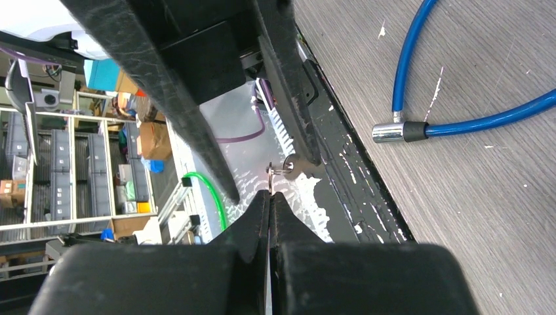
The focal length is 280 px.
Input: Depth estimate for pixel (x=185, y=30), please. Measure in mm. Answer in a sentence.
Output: The camera sees pixel (x=185, y=30) at a depth of 143 millimetres.
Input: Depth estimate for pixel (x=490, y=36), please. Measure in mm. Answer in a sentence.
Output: The camera sees pixel (x=490, y=36) at a depth of 273 millimetres.
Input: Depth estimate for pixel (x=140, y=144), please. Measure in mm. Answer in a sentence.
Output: The camera sees pixel (x=140, y=144) at a depth of 3389 millimetres.
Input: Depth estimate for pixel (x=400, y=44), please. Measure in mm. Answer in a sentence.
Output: The camera sees pixel (x=400, y=44) at a depth of 344 millimetres.
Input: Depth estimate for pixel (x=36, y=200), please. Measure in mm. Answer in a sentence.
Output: The camera sees pixel (x=36, y=200) at a depth of 3152 millimetres.
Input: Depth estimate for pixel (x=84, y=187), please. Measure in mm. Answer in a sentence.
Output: The camera sees pixel (x=84, y=187) at a depth of 3480 millimetres.
